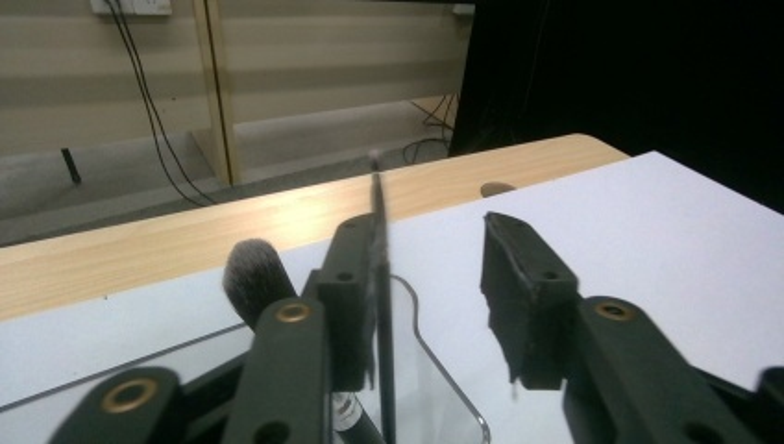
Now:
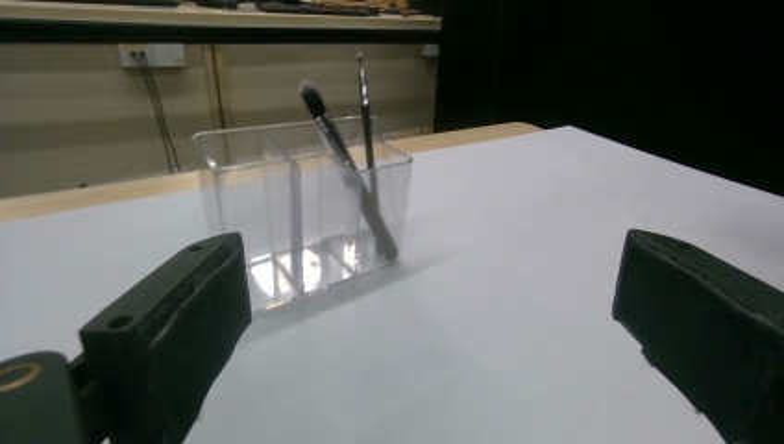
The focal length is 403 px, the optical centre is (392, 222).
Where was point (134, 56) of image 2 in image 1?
[106, 1]
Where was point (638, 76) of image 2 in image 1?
[728, 67]
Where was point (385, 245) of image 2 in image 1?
out of view
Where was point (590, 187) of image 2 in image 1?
[720, 290]
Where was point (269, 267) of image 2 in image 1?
out of view
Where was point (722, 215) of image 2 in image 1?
out of view
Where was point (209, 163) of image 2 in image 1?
out of view
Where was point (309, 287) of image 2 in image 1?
out of view
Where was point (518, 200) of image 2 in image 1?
hidden
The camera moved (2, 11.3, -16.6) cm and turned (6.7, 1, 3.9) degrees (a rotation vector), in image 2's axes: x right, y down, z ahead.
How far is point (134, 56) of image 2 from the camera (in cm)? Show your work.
In image 1: (106, 1)
Lens distortion: small
With the camera's turn undone = (106, 1) rotated by (-6.7, -1, -3.9) degrees = (98, 75)
Parallax in x = 98 - 134 = -36 px
Pixels from centre = 98 - 392 = -294 px
Depth = (focal length * move right - pixels from centre * move ahead) / parallax = (403 * 2 - (-294) * (-16.6)) / (-36) = (806 - 4880.4) / (-36) = -4074.4 / (-36) = 113.2 cm
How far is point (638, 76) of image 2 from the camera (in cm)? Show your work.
In image 1: (728, 67)
Lens distortion: small
With the camera's turn undone = (728, 67) rotated by (-6.7, -1, -3.9) degrees = (694, 100)
Parallax in x = 694 - 638 = 56 px
Pixels from centre = 694 - 392 = 302 px
Depth = (focal length * move right - pixels from centre * move ahead) / parallax = (403 * 2 - 302 * (-16.6)) / 56 = (806 - (-5013.2)) / 56 = 5819.2 / 56 = 103.9 cm
